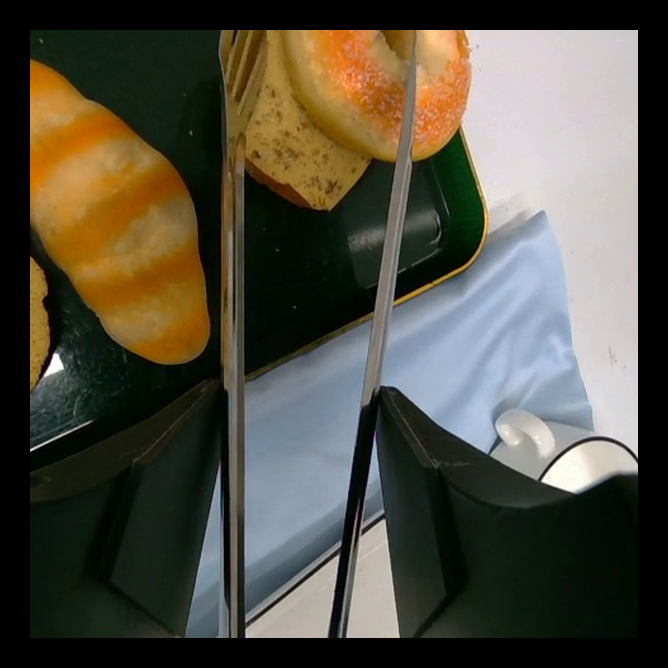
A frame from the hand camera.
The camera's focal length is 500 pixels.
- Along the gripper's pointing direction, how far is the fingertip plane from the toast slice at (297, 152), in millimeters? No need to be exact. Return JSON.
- {"result_mm": 124}
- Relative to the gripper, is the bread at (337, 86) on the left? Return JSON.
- {"result": false}
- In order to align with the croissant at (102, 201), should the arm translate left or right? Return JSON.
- {"result": "left"}
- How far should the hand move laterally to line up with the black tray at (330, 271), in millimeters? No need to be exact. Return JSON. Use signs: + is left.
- {"left_mm": -12}
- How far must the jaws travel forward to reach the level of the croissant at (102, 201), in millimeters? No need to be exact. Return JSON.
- {"result_mm": 74}
